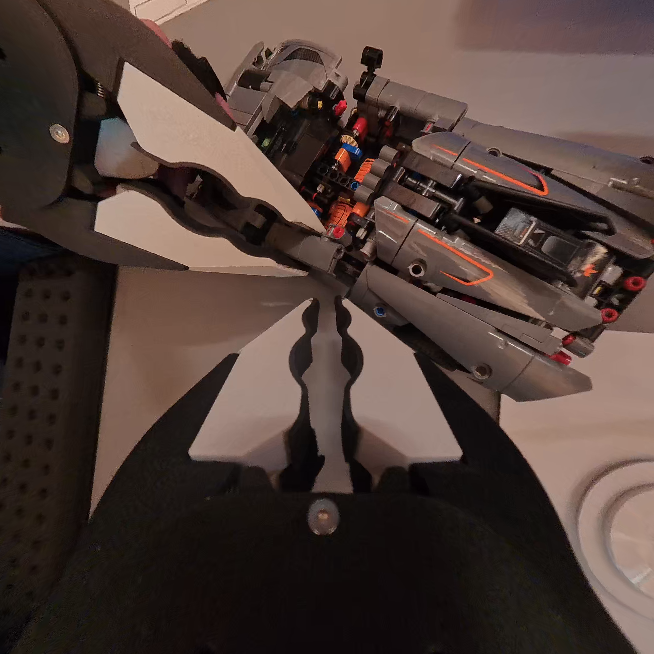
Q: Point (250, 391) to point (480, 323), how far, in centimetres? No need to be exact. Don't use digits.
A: Ten centimetres
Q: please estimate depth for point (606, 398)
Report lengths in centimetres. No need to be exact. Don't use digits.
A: Sixteen centimetres
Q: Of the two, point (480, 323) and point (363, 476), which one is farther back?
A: Point (363, 476)
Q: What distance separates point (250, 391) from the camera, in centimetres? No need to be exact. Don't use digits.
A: Eight centimetres
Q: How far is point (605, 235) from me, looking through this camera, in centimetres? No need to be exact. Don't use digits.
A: Eleven centimetres
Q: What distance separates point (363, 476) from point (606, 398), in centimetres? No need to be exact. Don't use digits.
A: Sixteen centimetres
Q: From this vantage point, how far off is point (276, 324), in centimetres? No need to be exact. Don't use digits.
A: Eleven centimetres
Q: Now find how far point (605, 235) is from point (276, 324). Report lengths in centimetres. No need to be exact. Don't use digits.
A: Fourteen centimetres
